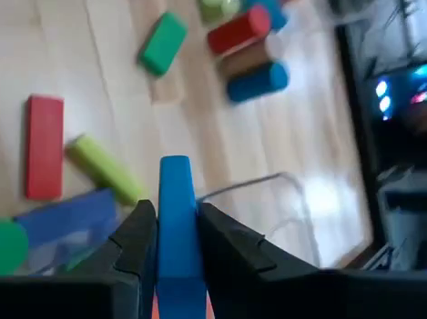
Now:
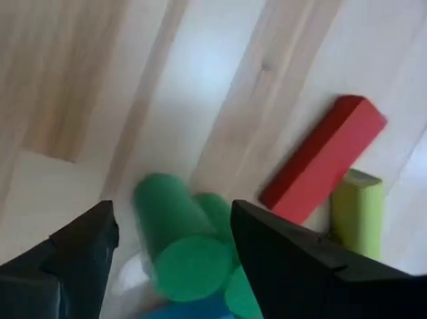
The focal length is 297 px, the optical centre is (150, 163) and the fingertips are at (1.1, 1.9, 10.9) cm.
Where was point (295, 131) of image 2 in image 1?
[13, 137]
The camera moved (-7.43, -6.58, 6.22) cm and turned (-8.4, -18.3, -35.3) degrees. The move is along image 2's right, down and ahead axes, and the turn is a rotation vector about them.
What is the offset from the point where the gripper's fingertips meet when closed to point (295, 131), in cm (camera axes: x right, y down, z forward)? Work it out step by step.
Match in image 1: (13, 137)
Lens distortion: small
With the camera's turn undone = (13, 137) rotated by (8.4, 18.3, 35.3) degrees = (158, 53)
Shift in x = 158 − 295 = -137 px
Pixels from centre = 158 − 150 = 8 px
Depth = (focal length × move right − pixels from centre × move ahead) / shift = (297 × (-7.43) − 8 × 6.22) / (-137) = (-2206.71 − 49.76) / (-137) = -2256.47 / (-137) = 16.5 cm
Right of the camera = (x − centre x) × depth / focal length = (295 − 150) × 16.5 / 297 = 8.1 cm
Down from the camera = (y − centre y) × depth / focal length = (131 − 163) × 16.5 / 297 = -1.8 cm
Offset = (right, down, depth) − fingertips = (8.1, -1.8, 16.5) − (1.1, 1.9, 10.9) = (7.0, -3.7, 5.6) cm
Would closing now pinch that exact spot? no
